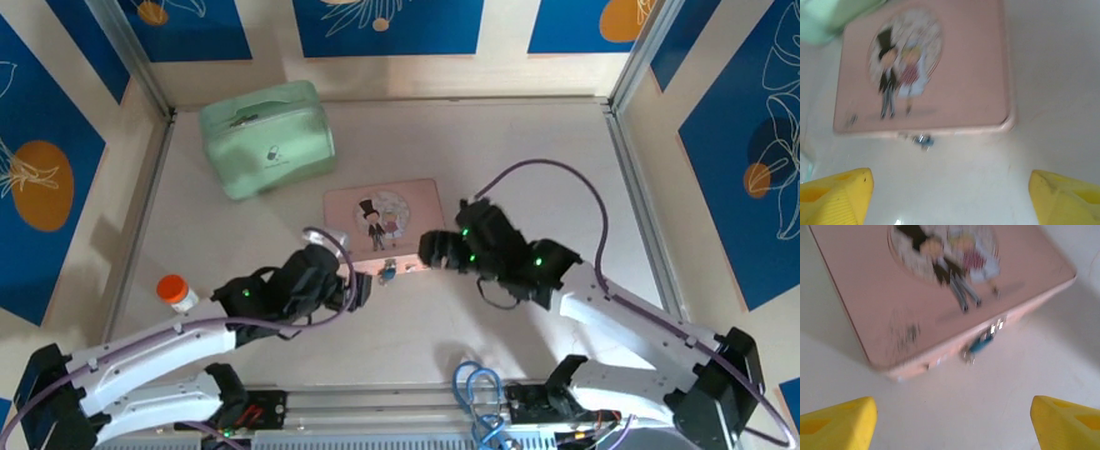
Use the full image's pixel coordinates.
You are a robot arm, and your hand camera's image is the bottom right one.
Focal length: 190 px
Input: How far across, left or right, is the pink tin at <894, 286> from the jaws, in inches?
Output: About 2.1 in left, I think.
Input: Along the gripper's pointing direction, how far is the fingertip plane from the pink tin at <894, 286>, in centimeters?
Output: It's 10.0 cm.
